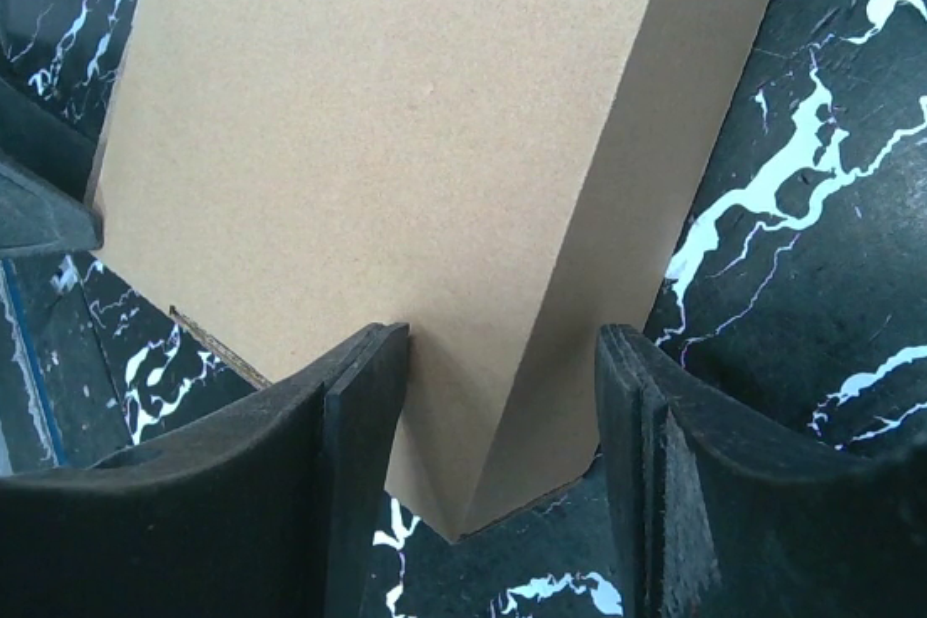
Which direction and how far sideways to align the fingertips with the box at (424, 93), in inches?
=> Left: 0.6 inches
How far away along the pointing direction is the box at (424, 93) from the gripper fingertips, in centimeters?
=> 4.1 centimeters
